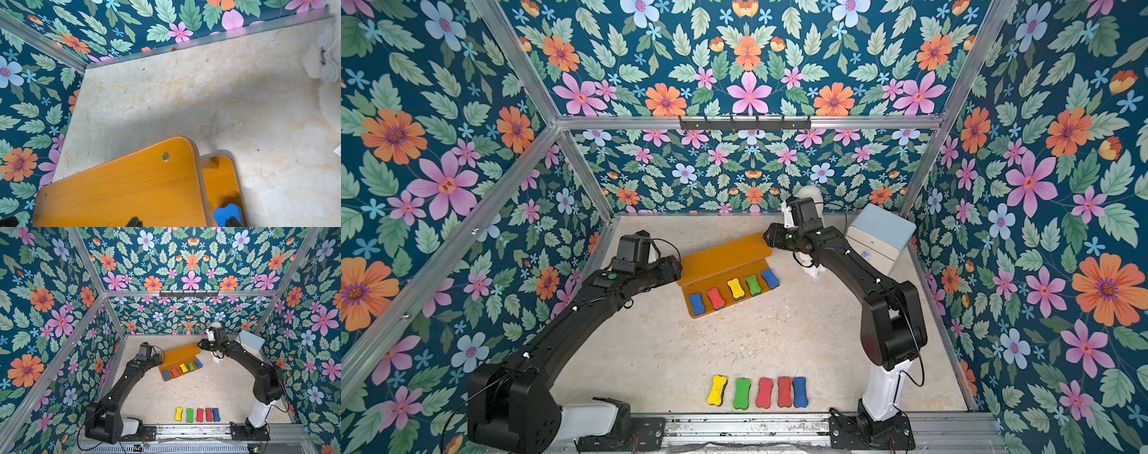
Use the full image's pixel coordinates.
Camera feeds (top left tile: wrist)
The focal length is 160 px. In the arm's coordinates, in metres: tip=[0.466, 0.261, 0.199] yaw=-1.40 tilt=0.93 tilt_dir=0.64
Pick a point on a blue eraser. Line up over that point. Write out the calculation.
Blue eraser: pixel (224, 214)
Where the gripper would land: (204, 218)
Gap right in the picture ≈ -0.019 m (as if seen from straight overhead; perspective puts the point's pixel right of the landing spot)
Gap up in the picture ≈ -0.008 m (as if seen from straight overhead; perspective puts the point's pixel above the landing spot)
Picture right, in the arm's axes = (cos(yaw), sin(yaw)) = (cos(-1.40), sin(-1.40)) = (0.170, -0.985)
Picture up, in the arm's axes = (-sin(yaw), cos(yaw)) = (0.985, 0.170)
Move = gap right · picture right + gap up · picture up = -0.019 · (0.170, -0.985) + (-0.008) · (0.985, 0.170) = (-0.011, 0.017) m
New position = tip + move = (0.466, 0.261) + (-0.011, 0.017) = (0.455, 0.278) m
Distance to move = √((-0.011)² + 0.017²) = 0.02025 m
Lined up before the move (within 0.02 m)? 0.02025 ≥ 0.02, so no
